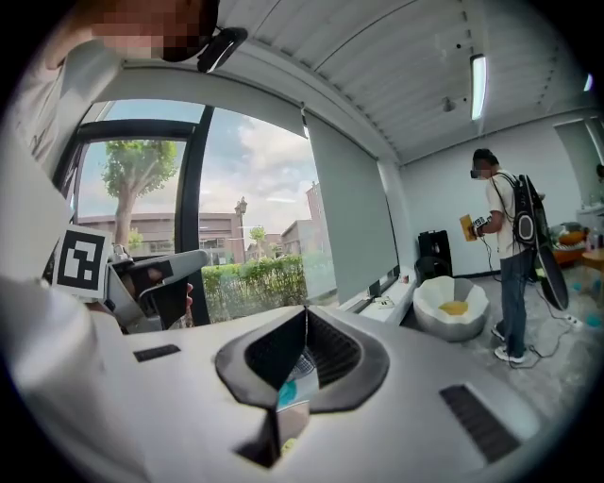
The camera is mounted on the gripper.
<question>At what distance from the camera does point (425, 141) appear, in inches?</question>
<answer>82in</answer>
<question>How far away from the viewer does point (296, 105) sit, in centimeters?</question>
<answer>115cm</answer>
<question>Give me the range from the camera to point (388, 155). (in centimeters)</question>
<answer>232cm</answer>
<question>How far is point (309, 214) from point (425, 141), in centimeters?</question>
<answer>323cm</answer>
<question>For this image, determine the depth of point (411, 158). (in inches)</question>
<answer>99in</answer>
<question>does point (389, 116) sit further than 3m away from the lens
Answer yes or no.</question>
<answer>No</answer>
